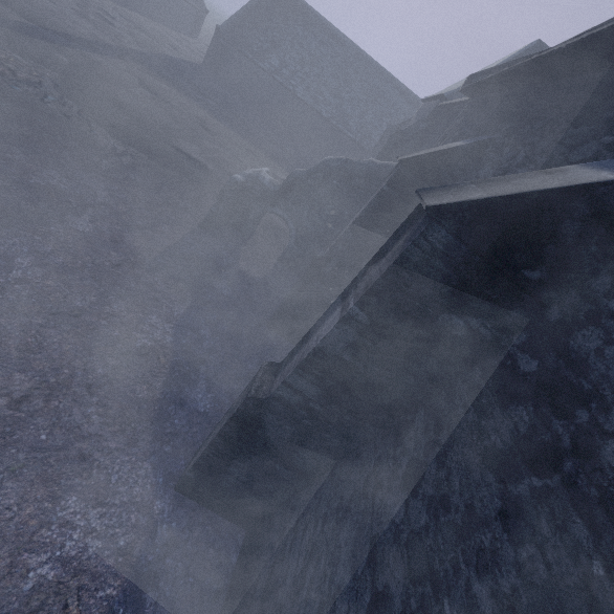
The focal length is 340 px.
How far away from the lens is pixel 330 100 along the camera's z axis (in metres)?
30.0

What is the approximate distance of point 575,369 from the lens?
1997mm

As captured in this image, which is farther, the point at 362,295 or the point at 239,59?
the point at 239,59

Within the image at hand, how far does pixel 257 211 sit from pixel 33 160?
5618mm

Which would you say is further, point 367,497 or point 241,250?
point 241,250

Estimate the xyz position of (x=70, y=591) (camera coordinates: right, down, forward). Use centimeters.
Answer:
(-242, 290, 347)

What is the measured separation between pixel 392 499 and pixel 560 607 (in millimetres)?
1317

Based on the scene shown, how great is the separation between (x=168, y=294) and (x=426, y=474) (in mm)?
6256

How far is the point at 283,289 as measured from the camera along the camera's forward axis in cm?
1014

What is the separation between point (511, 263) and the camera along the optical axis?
2.33 metres

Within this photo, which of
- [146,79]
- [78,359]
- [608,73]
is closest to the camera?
[608,73]

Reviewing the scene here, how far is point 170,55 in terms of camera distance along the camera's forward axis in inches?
973

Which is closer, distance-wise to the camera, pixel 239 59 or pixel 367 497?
pixel 367 497

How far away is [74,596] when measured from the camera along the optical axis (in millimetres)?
3458

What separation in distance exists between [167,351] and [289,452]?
343 cm

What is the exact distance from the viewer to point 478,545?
189cm

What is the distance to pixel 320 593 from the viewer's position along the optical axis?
2.76 meters

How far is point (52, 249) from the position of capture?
6.27 m

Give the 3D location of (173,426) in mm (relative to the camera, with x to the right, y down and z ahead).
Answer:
(-2089, 1872, 5262)

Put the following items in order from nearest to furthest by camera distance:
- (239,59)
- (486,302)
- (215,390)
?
(486,302)
(215,390)
(239,59)

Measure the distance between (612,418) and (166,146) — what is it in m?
14.5

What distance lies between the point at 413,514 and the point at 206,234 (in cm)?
906

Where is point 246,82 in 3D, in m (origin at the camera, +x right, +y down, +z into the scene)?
(-5.37, -20.01, 29.43)
